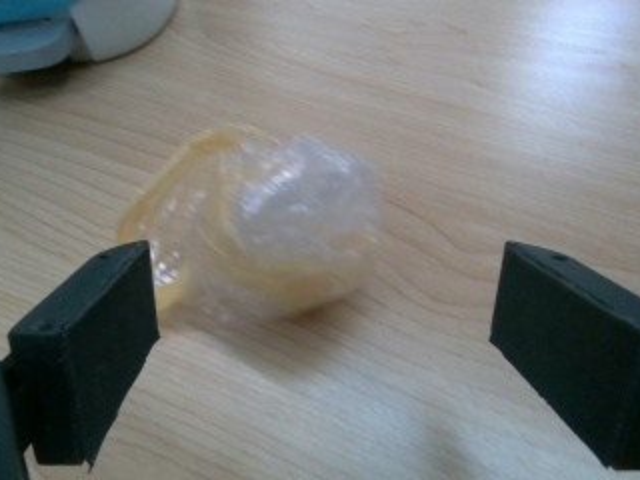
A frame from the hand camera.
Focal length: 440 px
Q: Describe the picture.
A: A crumpled clear plastic bag with yellowish edges lies on a light wood-grain surface between two dark gripper fingers, with part of a blue and white object behind it.
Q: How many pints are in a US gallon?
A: 8 pints
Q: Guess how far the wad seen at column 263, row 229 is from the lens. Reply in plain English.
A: Measured from the camera, the wad seen at column 263, row 229 is 121 mm away.
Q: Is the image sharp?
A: No, it's rather blurry.
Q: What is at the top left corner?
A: It is part of a blue and white object, cut off by the edge of the picture.
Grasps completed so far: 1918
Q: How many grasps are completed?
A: 1918 grasps
